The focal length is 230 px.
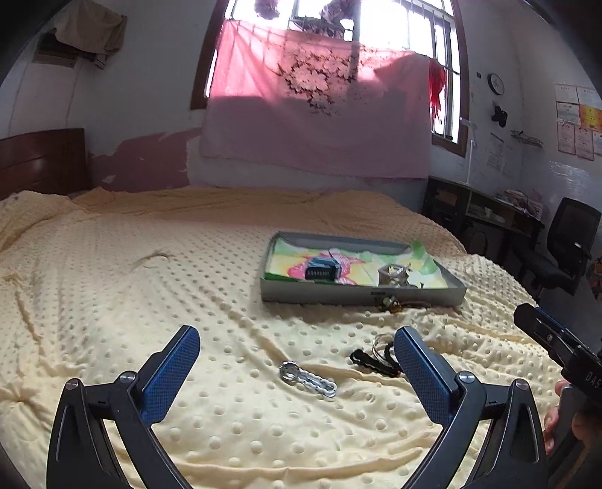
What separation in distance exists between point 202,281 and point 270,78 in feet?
3.987

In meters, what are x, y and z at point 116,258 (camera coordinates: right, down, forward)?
(-0.370, -0.007, 0.366)

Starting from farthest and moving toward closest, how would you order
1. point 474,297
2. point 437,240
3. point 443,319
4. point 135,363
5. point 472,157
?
point 472,157 > point 437,240 > point 474,297 > point 443,319 > point 135,363

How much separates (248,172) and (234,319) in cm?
109.2

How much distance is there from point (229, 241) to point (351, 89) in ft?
3.754

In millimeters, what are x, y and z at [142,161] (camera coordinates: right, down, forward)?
(-959, -621, 1093)

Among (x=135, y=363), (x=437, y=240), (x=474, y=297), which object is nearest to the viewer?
(x=135, y=363)

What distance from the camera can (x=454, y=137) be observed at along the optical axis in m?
1.152

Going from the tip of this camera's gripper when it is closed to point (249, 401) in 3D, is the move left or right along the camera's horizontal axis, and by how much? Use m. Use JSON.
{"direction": "left", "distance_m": 0.040}

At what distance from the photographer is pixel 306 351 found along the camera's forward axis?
23.3 cm

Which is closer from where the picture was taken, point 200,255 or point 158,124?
point 200,255

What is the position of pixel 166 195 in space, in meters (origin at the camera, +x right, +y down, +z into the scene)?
(-0.683, -0.347, 1.039)

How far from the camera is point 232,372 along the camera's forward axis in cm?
20.3

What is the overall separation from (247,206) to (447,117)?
148.6cm

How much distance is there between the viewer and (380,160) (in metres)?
1.162

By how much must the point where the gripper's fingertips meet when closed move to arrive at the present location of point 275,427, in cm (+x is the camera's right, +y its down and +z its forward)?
(-1.6, 9.2, 1.4)

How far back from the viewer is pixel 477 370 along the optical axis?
20.4 cm

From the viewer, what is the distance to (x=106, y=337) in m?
0.170

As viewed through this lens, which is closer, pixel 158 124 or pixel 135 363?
pixel 135 363

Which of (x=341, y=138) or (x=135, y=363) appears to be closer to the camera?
(x=135, y=363)

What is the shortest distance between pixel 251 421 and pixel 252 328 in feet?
0.413

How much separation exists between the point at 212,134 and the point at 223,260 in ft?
3.334

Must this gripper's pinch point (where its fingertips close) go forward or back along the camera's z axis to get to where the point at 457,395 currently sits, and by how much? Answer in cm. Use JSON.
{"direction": "back", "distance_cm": 7.6}

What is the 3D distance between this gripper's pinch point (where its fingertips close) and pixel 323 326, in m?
0.158

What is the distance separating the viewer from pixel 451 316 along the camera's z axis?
29.6 cm

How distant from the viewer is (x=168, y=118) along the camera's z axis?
3.294ft

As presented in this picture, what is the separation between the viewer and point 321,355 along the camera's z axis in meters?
0.228
